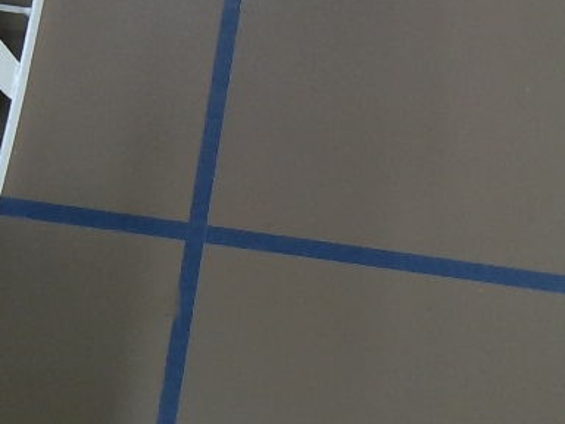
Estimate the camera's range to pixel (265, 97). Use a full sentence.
From the lens, pixel (265, 97) is about 37.4 cm away.
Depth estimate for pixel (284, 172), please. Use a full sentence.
From where the picture was taken, pixel (284, 172) is about 37.1 cm away.
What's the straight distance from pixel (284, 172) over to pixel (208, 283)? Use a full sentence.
The straight-line distance between pixel (284, 172) and pixel (208, 283) is 7.2 cm.
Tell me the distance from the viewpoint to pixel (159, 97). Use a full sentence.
The range from the camera to pixel (159, 97) is 36.7 cm.
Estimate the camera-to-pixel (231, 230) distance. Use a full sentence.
In camera coordinates, pixel (231, 230) has a depth of 36.5 cm.
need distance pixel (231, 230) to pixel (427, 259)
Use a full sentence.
The segment joining pixel (231, 230) and pixel (427, 259) has a length of 10.7 cm.
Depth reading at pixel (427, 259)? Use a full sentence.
The camera is separated from pixel (427, 259) by 37.6 cm.
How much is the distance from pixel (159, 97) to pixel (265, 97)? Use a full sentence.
Between pixel (159, 97) and pixel (265, 97), the distance is 5.8 cm.
